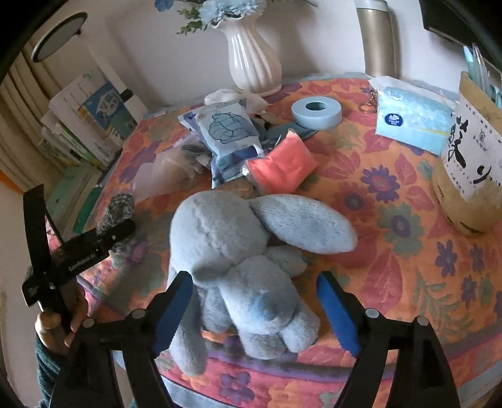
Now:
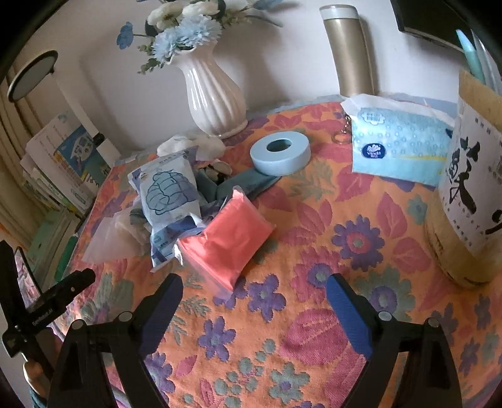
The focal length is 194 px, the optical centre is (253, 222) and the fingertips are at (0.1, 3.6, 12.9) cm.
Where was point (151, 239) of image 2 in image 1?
[215, 163]
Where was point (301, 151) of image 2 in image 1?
[335, 112]
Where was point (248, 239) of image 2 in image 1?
[301, 167]
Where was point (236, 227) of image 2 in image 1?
[293, 156]
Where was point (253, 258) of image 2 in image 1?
[302, 184]
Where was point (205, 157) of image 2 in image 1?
[249, 109]
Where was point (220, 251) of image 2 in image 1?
[280, 173]
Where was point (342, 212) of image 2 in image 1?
[368, 161]
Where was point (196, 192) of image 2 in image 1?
[255, 130]
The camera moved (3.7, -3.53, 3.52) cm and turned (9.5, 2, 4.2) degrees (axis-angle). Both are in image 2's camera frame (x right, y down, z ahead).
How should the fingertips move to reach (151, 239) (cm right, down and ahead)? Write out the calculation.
Match in image 1: (215, 163)
Lens distortion: too large to triangulate
Estimated depth ≈ 14.2 cm
Right of the camera ≈ -8.3 cm
Down from the camera ≈ 1.3 cm
From the fingertips = (right, down, depth) - fingertips = (-8.3, 1.3, 14.2) - (0.1, 3.6, 12.9) = (-8.4, -2.3, 1.3) cm
If I closed now, would that point be between the fingertips? no
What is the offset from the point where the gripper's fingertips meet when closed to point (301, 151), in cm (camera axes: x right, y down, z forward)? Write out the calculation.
Match in image 1: (335, 112)
Lens distortion: too large to triangulate
Estimated depth ≈ 18.3 cm
Right of the camera ≈ 4.9 cm
Down from the camera ≈ -7.3 cm
From the fingertips = (right, down, depth) - fingertips = (4.9, -7.3, 18.3) - (0.1, 3.6, 12.9) = (4.8, -10.9, 5.4) cm
If I closed now, would that point be between the fingertips? no
